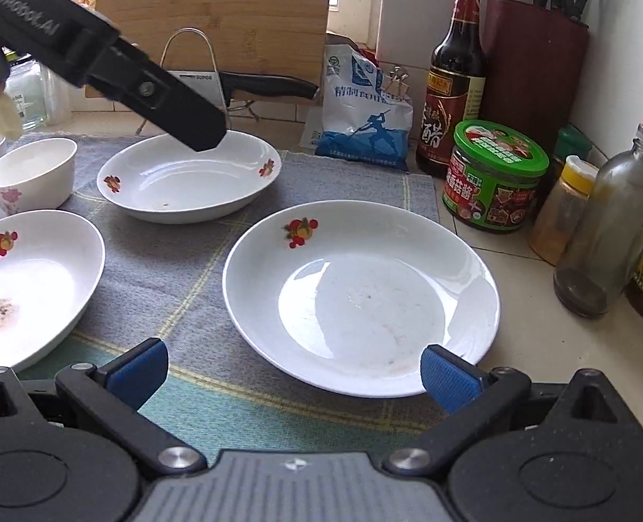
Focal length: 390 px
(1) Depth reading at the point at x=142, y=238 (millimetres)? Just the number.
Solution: 316
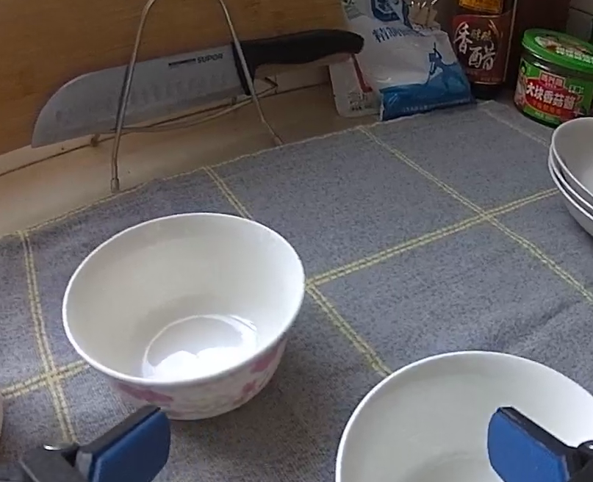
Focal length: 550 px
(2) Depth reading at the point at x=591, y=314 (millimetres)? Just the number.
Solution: 302
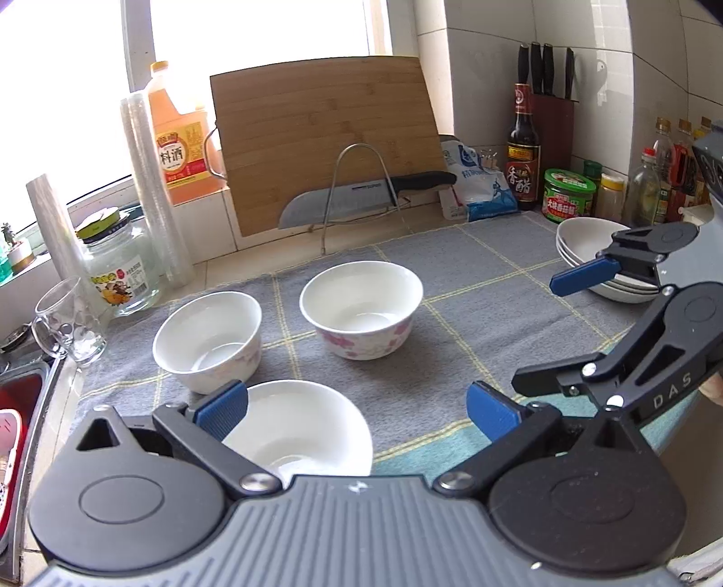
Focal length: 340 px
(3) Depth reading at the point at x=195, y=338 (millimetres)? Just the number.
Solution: 319
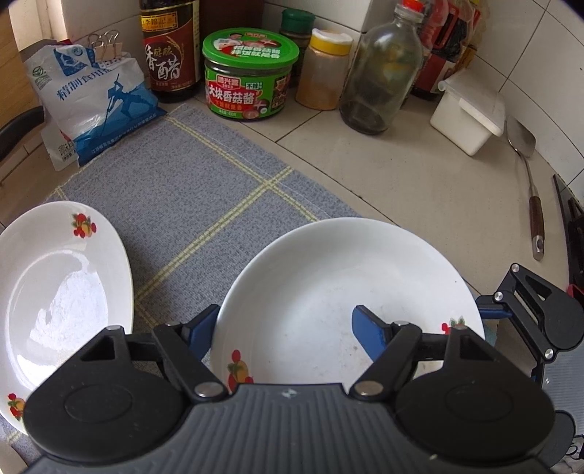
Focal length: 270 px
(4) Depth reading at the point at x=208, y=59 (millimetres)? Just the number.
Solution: 226
